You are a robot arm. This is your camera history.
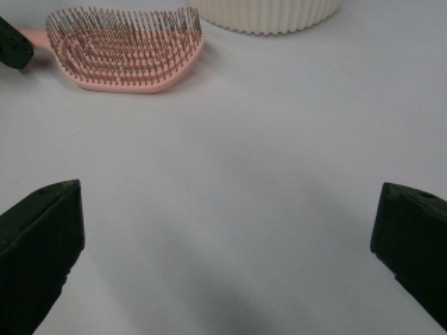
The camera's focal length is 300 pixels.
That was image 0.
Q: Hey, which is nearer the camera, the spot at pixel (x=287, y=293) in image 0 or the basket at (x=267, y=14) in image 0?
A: The spot at pixel (x=287, y=293) in image 0 is nearer.
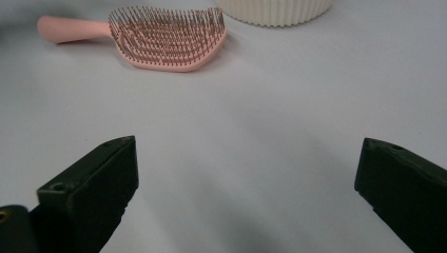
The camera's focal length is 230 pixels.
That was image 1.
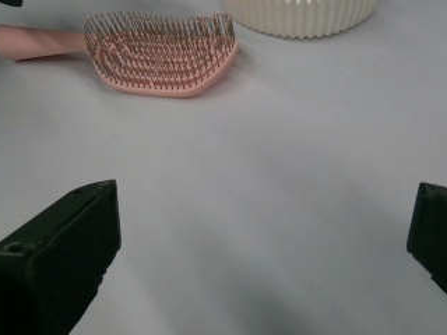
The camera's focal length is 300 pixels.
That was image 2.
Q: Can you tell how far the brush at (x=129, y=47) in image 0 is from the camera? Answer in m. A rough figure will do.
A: Looks like 0.23m.
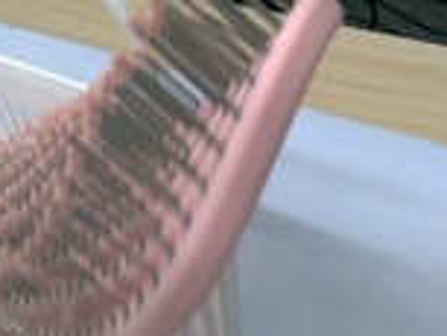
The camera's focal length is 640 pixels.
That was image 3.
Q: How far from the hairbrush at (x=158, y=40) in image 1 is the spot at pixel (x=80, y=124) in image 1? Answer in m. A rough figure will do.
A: Approximately 0.11m.
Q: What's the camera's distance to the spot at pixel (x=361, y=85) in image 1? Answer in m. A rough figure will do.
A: Approximately 0.18m.
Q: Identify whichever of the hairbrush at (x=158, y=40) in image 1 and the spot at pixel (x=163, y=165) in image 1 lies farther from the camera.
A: The hairbrush at (x=158, y=40) in image 1 is the more distant one.
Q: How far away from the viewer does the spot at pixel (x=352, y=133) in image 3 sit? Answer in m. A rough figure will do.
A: It's roughly 0.30m from the lens.
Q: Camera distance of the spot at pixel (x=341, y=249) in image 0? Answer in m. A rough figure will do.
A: That's 0.15m.
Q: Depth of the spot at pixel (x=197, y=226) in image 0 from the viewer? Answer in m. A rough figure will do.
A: It's about 0.16m away.
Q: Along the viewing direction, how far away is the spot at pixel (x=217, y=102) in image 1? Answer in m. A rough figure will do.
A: Estimated at 0.19m.
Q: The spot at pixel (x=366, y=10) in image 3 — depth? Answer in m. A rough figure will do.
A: Roughly 1.54m.
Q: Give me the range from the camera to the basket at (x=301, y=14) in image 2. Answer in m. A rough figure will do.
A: Somewhere near 0.23m.
